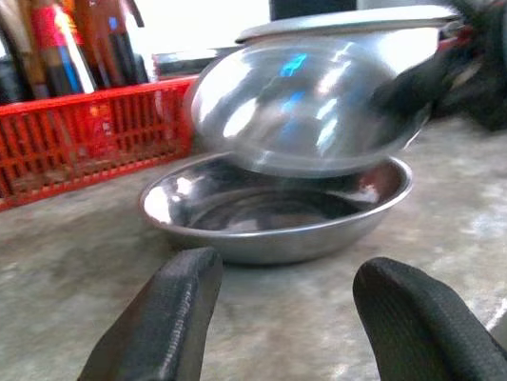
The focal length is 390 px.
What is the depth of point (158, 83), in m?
0.378
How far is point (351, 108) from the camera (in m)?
0.264
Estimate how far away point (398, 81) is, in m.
0.225
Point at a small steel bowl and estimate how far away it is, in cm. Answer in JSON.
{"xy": [263, 219], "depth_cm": 25.7}
